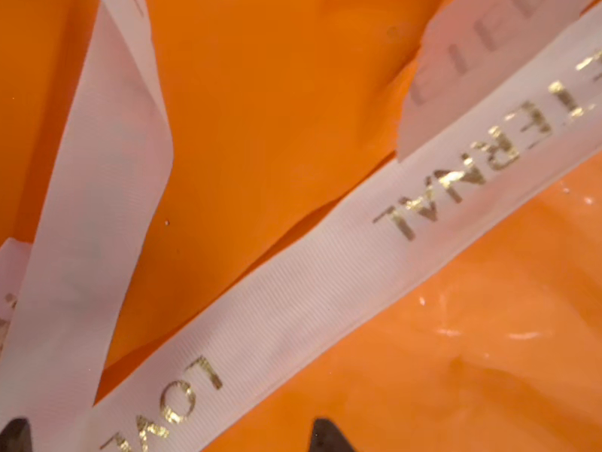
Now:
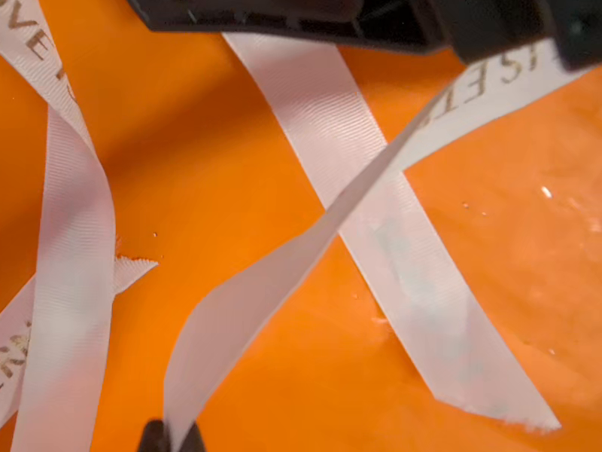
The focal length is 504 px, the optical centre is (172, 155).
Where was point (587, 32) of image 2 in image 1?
moved
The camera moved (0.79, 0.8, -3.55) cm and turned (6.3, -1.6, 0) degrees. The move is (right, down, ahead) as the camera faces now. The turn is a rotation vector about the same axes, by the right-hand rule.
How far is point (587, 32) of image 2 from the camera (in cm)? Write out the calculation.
Match in image 1: it moved, so can't triangulate
Depth: about 6.8 cm
